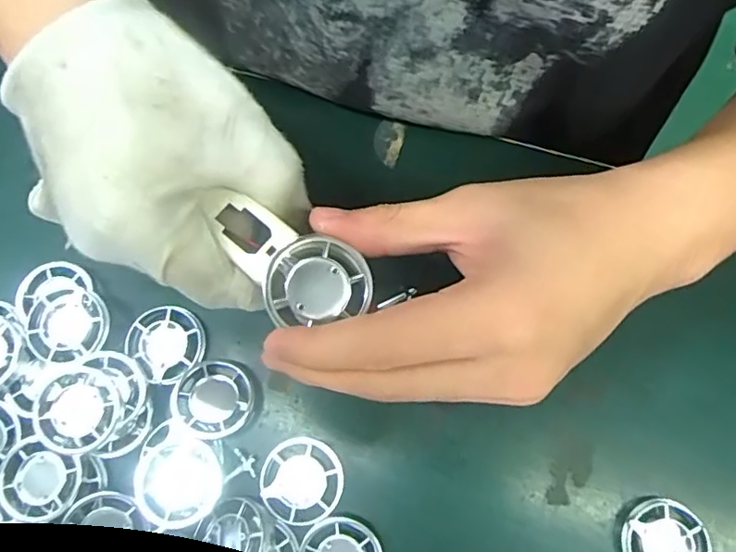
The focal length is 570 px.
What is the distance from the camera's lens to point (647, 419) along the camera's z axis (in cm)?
28.1

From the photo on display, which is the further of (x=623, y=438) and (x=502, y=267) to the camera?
(x=623, y=438)

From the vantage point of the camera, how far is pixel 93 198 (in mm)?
183

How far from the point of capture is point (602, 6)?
21.5cm

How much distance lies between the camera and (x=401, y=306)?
0.18 m

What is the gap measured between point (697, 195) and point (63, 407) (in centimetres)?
28.2

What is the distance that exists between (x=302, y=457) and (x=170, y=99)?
0.562 feet

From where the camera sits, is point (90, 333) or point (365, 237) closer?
point (365, 237)

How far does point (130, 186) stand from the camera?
0.18 metres

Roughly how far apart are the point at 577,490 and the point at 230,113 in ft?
0.77

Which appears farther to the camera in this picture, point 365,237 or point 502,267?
point 365,237

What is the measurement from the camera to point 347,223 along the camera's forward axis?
0.662 feet

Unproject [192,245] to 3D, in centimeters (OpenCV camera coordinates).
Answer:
(-6.0, -1.0, 19.3)

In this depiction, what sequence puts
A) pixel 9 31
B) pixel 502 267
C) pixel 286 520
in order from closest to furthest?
pixel 502 267
pixel 9 31
pixel 286 520

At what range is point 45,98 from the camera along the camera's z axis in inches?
7.28

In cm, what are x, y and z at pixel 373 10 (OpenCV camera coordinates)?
(0.2, -11.5, 24.6)

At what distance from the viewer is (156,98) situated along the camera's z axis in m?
0.18

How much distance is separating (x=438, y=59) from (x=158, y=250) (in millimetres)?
163

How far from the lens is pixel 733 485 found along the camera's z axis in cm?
27.7

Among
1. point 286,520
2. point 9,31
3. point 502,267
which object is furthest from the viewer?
point 286,520

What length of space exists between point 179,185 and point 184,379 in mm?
124

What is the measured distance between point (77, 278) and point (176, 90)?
0.483 feet

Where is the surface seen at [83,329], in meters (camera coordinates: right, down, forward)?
(-0.139, 0.026, 0.278)
